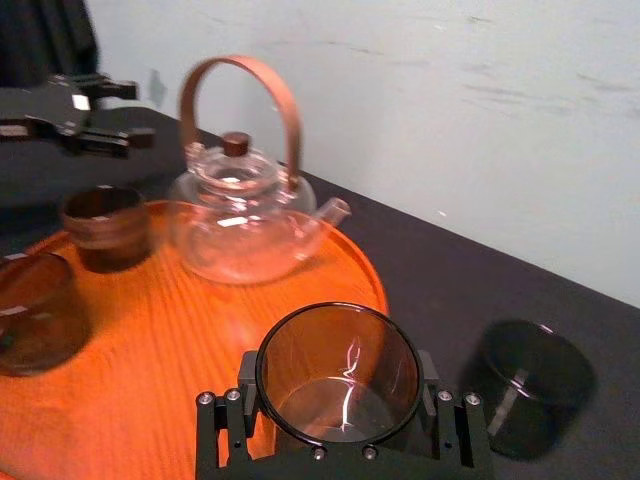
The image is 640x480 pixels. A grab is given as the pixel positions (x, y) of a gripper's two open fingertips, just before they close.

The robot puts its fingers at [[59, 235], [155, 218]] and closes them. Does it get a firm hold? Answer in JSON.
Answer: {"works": true}

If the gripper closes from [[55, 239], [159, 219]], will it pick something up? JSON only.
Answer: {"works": true}

